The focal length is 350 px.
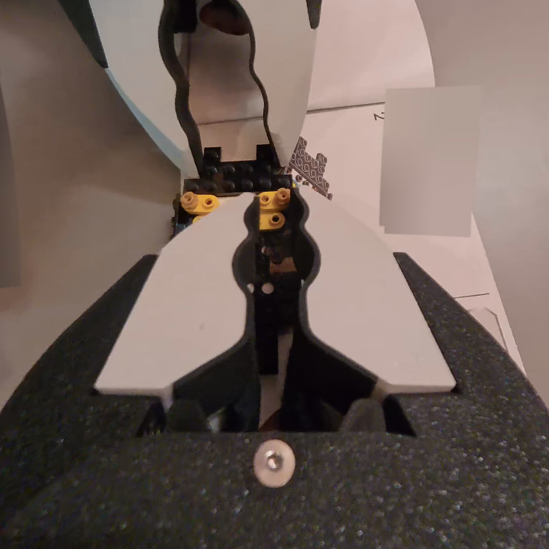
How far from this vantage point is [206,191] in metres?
0.15

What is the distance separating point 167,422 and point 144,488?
0.01 metres

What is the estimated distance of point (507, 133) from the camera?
0.16 metres

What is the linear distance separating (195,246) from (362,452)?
64 mm

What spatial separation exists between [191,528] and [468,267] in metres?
0.14

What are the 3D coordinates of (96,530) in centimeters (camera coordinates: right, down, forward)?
(-2.2, 3.1, 5.0)

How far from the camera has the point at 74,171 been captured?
17.0cm

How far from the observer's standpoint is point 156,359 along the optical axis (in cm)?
7.2

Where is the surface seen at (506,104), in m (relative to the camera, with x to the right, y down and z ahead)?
(0.114, -0.085, 0.159)

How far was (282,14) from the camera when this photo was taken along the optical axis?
0.362 ft

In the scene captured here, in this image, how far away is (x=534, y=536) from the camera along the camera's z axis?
48 mm

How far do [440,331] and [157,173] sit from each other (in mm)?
143

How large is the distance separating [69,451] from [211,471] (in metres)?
0.02

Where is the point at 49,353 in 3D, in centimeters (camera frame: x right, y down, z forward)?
(-4.4, 1.4, 7.4)

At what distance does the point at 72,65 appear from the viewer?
0.598ft

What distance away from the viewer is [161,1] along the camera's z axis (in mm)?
108

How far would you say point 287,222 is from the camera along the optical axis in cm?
14.7

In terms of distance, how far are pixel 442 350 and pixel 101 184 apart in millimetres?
163
